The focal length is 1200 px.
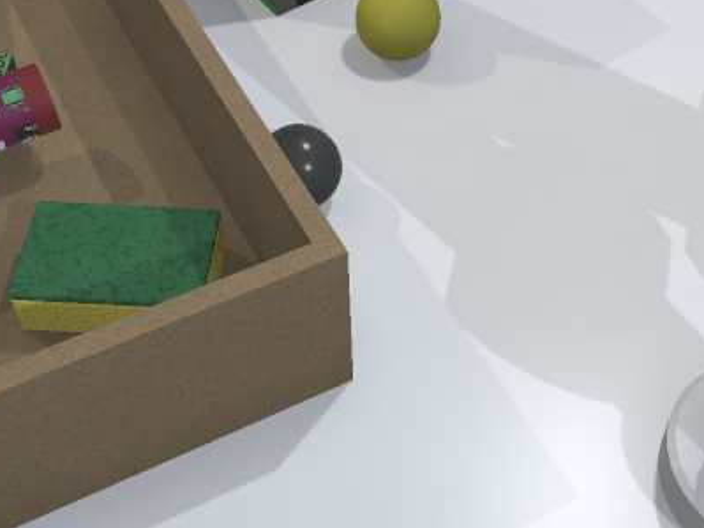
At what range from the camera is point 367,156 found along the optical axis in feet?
2.72

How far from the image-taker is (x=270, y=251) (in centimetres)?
72.4

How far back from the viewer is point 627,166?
0.82 meters

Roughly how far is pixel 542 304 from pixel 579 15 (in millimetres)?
285

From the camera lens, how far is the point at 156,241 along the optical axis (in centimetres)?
73.3

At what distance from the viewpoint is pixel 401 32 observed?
84.9 centimetres

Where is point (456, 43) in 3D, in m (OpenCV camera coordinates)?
(0.079, -0.167, 0.901)

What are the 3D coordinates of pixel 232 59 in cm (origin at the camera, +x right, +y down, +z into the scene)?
(-8.9, -15.3, 89.4)

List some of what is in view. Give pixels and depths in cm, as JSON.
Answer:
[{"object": "sponge", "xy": [110, 262], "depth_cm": 72.3}]

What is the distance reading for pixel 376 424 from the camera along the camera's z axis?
2.277 ft

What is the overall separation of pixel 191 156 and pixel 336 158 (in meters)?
0.12

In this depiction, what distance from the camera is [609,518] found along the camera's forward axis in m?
0.65

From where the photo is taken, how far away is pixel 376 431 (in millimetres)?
691

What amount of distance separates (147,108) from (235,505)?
0.32 meters
